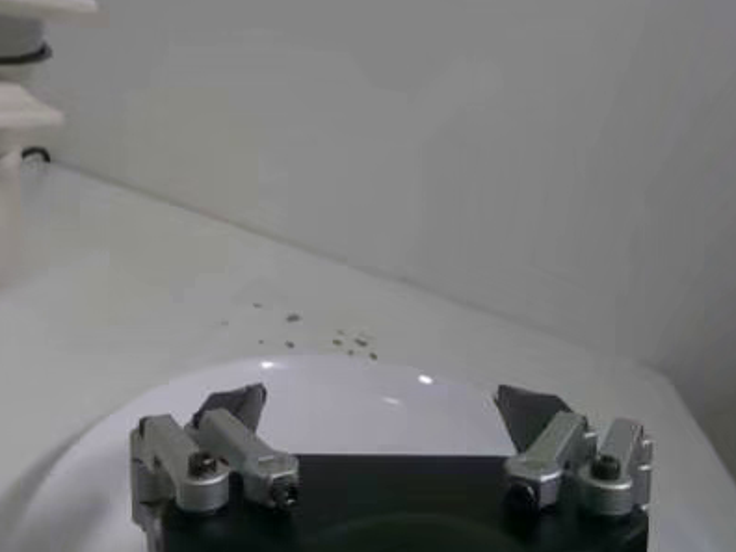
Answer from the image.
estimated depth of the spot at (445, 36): 53.5 centimeters
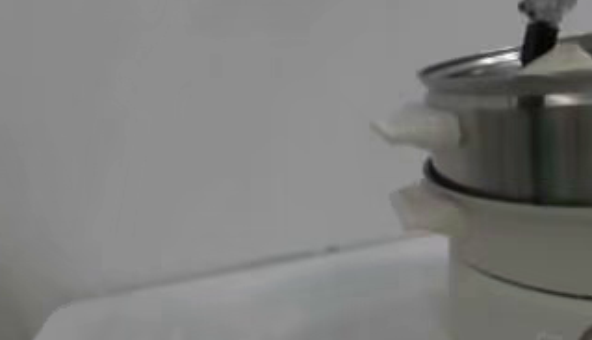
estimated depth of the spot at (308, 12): 70.0 centimeters
